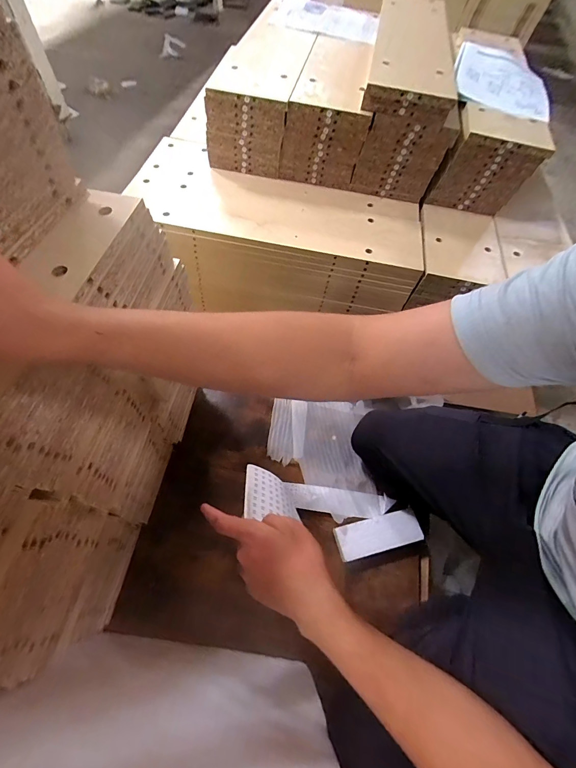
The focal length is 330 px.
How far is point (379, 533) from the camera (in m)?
0.65
